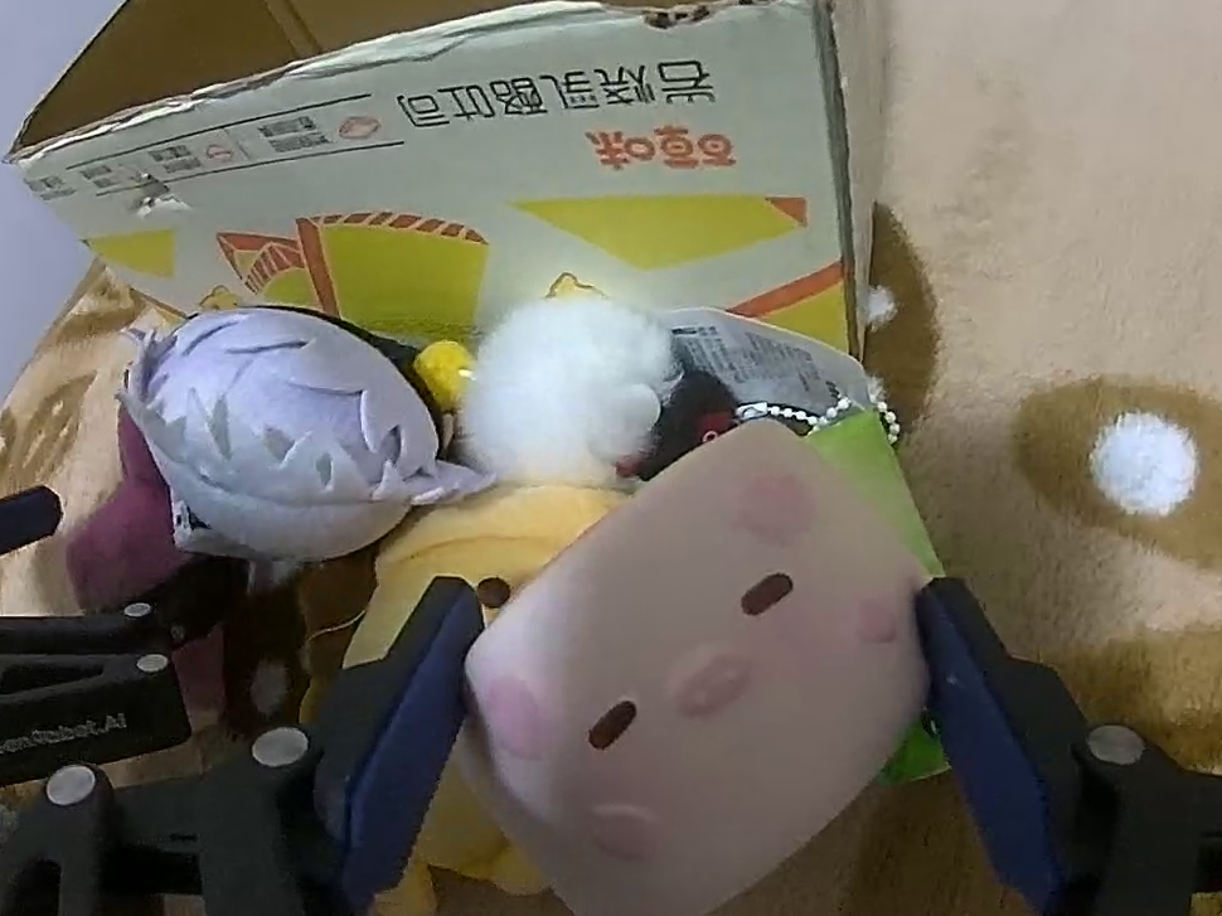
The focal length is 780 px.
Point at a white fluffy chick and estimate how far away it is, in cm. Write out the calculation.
Position in the image: (571, 381)
Edges: (528, 483), (603, 297)
Apparent size = sqrt((603 - 528)**2 + (483 - 297)**2) = 201 px
Real size ~ 4.3 cm
Depth = focal length * real size / apparent size = 780 * 4.3 / 201 = 16.7 cm
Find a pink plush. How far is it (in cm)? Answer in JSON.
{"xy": [689, 694], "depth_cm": 9.3}
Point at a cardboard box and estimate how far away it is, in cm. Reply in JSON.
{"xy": [522, 45], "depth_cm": 11.5}
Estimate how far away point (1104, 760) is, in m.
0.068
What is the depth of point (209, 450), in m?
0.129
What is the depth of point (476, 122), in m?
0.133
